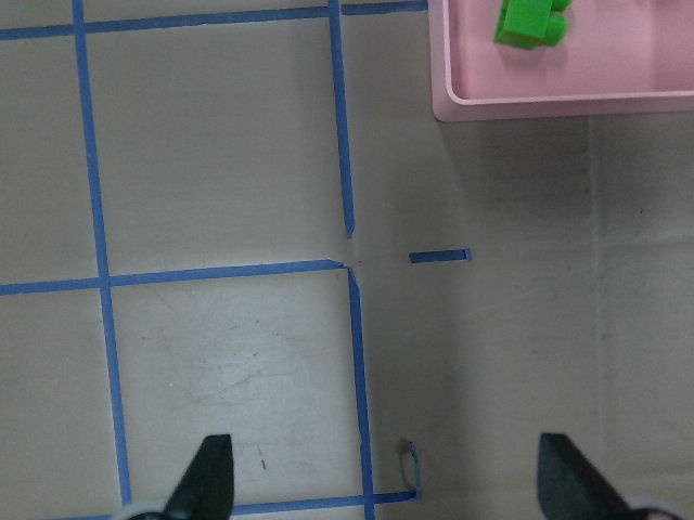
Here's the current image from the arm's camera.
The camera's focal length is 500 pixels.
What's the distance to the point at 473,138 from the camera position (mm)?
Its depth is about 485 mm.
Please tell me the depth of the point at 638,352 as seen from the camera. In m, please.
Estimated at 0.501 m.
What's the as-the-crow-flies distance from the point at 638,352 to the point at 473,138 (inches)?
I'd say 10.6 in.
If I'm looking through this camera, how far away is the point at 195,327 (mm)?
Maybe 492 mm.
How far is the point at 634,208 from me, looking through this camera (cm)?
Depth: 49.3 cm.
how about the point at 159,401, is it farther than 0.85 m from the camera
No.
